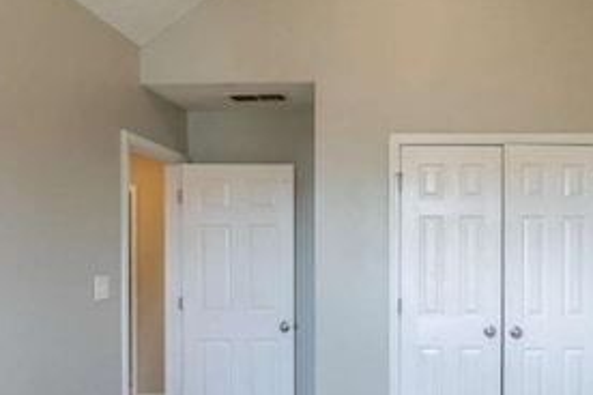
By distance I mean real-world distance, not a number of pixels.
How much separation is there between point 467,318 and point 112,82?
228 cm

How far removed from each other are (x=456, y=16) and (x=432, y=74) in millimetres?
355

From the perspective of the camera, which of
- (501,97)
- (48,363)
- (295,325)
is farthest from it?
(295,325)

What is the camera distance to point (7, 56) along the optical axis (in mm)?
2735

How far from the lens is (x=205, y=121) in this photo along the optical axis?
4.46 metres

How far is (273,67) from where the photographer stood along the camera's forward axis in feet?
11.9

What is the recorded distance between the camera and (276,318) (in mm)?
4056

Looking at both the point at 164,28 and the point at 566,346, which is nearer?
the point at 566,346

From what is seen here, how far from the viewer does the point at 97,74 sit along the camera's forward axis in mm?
3365

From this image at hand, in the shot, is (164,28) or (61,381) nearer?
(61,381)

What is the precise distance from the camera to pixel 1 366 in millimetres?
2560

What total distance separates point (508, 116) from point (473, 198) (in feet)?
1.66

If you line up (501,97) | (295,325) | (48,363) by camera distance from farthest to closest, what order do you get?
(295,325), (501,97), (48,363)

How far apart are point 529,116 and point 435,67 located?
61 cm

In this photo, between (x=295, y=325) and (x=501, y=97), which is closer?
(x=501, y=97)

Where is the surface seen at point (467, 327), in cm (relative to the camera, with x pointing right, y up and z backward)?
(99, -75, -329)

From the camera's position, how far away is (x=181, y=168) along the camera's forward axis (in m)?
4.24

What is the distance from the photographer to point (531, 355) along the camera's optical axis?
10.5 ft

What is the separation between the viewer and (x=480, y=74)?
340 centimetres

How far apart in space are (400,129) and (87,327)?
75.4 inches

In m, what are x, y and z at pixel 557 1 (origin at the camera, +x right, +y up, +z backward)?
(1.50, 1.12, -3.35)

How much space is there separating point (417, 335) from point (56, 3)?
2.36 m

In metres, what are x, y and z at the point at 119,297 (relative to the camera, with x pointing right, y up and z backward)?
(-0.90, -0.55, -3.46)
